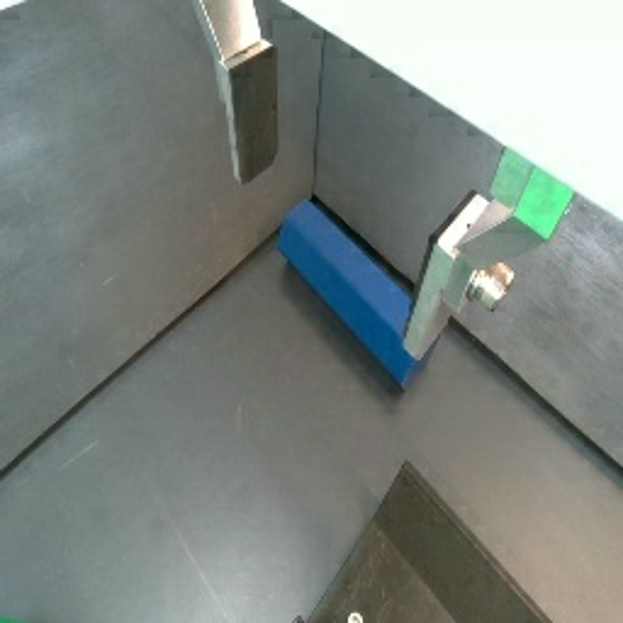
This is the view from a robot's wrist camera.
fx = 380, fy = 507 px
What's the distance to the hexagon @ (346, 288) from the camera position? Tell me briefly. It's roughly 31.0 cm from the lens.
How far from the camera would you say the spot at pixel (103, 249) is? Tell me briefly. I'd say 30.5 cm.
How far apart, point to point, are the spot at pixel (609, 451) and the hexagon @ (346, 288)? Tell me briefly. 21.4 cm
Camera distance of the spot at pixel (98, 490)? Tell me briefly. Close to 27.9 cm.
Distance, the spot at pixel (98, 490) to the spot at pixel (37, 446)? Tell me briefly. Roughly 6.1 cm.
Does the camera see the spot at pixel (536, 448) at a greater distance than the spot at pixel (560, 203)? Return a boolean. True
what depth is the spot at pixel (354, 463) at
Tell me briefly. Around 28.7 cm.
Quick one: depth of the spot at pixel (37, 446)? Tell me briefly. Close to 29.4 cm.
